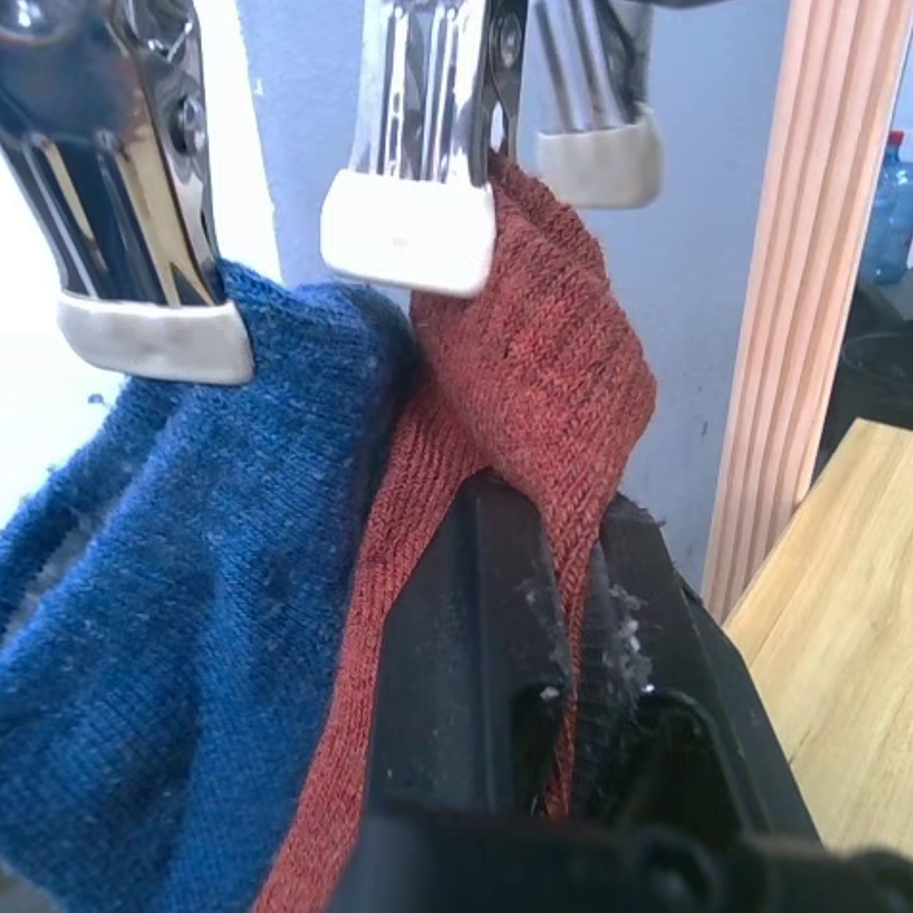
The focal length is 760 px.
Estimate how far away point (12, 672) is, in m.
0.07
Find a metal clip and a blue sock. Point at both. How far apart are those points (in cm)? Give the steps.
Metal clip: pixel (417, 163), depth ≈ 7.6 cm
Blue sock: pixel (110, 720), depth ≈ 8.0 cm
Gap in the image plane ≈ 6.6 cm
Depth gap = 8.0 - 7.6 = 0.4 cm
Total distance = √(gap in the image plane² + depth gap²) = √(6.6² + 0.4²) = 6.6 cm
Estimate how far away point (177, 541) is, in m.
0.09
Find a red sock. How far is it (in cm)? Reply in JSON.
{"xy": [536, 390], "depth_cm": 7.5}
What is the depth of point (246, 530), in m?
0.09
